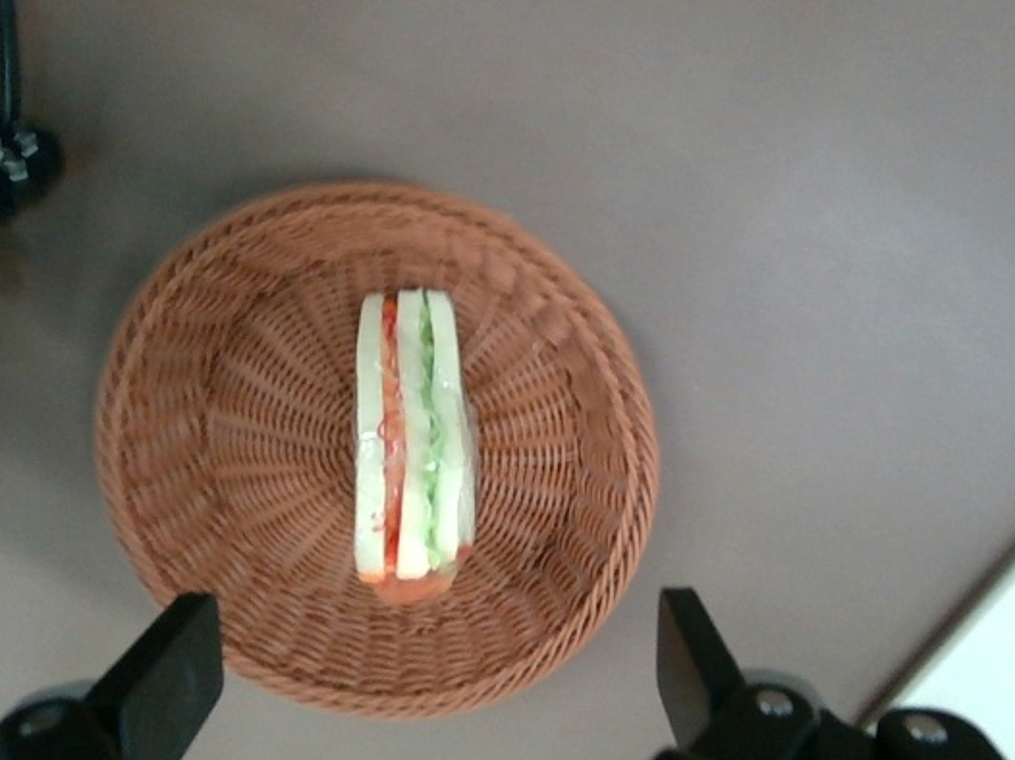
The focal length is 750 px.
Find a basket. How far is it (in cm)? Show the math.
Position in the image: (224, 442)
Edges: (97, 450), (657, 450)
Span in the image = 657 − 97 = 560 px
Actual span ≈ 29.1 cm
Distance from the camera = focal length × actual span ÷ span in the image = 750 × 29.1 ÷ 560 = 39.0 cm
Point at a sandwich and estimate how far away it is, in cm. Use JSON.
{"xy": [411, 442], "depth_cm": 34.5}
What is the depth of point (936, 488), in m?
0.43
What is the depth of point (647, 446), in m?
0.38
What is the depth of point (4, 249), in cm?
42.5
